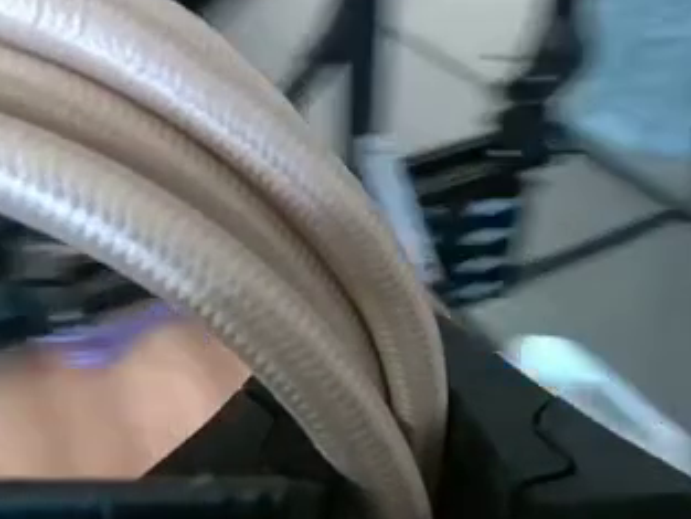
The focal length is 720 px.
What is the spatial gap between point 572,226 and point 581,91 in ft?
2.110

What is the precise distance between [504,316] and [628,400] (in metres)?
1.406

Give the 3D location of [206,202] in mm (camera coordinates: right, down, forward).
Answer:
(-13, -5, 66)

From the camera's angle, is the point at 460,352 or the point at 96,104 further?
the point at 460,352

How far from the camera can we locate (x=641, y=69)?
7.865ft

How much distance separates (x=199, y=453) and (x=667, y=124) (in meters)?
2.662

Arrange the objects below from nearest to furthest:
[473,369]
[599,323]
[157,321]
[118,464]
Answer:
[473,369]
[118,464]
[157,321]
[599,323]

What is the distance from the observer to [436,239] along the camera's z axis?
0.845m

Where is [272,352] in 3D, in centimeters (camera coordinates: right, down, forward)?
(-0.7, 0.8, 6.6)

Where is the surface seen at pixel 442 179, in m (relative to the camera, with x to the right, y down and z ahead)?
(0.112, -0.093, 0.832)

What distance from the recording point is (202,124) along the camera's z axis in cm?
6.4

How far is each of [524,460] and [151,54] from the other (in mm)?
49

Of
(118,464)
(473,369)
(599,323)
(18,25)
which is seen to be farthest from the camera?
(599,323)

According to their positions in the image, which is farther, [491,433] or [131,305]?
[131,305]

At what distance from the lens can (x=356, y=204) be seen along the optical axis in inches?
2.79

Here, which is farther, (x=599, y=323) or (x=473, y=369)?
(x=599, y=323)

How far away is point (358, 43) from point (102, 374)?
1.203 feet

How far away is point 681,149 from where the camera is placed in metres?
2.460

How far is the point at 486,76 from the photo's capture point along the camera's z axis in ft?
9.879

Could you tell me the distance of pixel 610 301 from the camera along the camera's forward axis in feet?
6.405

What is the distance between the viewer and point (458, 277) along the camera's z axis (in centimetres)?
90.0

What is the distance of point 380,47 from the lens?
64.6 centimetres

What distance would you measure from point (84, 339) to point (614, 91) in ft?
7.532
